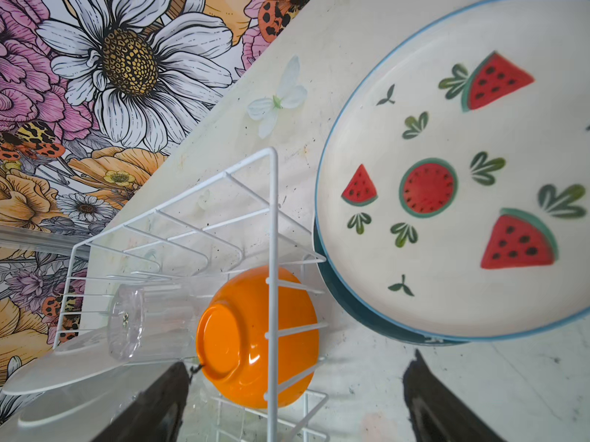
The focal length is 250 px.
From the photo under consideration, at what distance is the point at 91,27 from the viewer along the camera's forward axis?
0.365 meters

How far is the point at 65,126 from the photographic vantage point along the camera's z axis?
47.5cm

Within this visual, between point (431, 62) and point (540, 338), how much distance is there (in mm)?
185

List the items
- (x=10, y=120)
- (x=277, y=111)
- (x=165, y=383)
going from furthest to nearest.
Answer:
(x=10, y=120) > (x=277, y=111) > (x=165, y=383)

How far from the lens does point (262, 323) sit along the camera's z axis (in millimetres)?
174

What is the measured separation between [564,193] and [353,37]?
0.262 metres

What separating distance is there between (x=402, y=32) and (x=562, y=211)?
0.220 m

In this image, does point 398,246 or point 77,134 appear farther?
point 77,134

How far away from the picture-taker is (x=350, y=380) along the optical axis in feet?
0.672

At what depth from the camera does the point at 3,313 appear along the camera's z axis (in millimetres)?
617

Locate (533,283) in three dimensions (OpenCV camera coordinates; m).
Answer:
(0.125, 0.030, 0.127)

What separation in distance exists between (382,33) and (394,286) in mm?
253

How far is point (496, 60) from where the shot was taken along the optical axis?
0.532 feet

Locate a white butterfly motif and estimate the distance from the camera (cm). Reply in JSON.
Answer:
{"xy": [278, 101], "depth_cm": 35.9}

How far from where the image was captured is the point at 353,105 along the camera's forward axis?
21.9 centimetres

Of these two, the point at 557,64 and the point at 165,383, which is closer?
the point at 165,383

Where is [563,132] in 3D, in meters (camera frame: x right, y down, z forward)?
(0.145, -0.045, 0.136)

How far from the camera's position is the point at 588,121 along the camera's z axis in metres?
0.130
